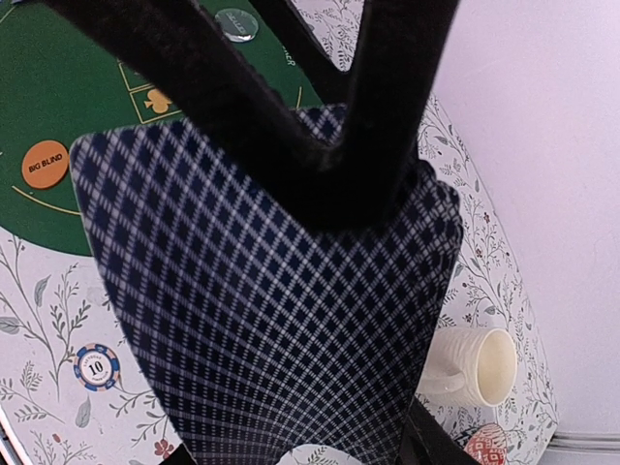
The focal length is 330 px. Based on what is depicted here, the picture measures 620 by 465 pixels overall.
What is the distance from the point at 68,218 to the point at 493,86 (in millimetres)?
586

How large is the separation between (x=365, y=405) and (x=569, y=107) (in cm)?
50.7

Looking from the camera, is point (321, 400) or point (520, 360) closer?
point (321, 400)

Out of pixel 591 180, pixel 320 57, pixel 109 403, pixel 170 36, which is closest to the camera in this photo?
pixel 170 36

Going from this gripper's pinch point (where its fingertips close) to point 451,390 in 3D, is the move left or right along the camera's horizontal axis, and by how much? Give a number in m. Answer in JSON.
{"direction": "right", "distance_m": 0.137}

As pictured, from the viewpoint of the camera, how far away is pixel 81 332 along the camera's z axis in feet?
0.708

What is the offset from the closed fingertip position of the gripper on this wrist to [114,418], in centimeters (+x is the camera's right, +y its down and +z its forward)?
(-16.3, 10.3, 11.4)

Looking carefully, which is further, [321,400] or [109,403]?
[109,403]

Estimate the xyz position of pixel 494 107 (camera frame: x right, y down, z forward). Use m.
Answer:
(0.295, -0.199, 0.452)

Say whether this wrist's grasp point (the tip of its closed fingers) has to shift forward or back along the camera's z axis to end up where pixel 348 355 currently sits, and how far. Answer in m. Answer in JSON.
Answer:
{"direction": "back", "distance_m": 0.028}

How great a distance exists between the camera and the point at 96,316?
22.6cm

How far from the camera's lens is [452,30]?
45.1cm

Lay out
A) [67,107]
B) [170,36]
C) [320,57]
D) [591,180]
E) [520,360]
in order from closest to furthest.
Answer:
[170,36], [320,57], [67,107], [591,180], [520,360]

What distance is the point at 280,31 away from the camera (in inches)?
3.73

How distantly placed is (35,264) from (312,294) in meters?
0.278

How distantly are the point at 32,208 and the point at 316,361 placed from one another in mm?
292

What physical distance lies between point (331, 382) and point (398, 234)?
38mm

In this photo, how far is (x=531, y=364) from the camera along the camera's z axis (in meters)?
0.468

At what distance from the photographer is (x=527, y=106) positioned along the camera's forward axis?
40.7 centimetres

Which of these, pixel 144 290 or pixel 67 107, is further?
pixel 67 107

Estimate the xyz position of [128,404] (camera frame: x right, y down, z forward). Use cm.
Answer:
(-15.1, 14.3, 21.7)

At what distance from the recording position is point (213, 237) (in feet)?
0.163

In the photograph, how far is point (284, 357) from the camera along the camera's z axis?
64mm

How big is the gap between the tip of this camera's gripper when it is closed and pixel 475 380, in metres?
0.266

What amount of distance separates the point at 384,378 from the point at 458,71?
0.560m

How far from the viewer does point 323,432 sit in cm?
8.2

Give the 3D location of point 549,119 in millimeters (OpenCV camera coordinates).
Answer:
(356, -166, 386)
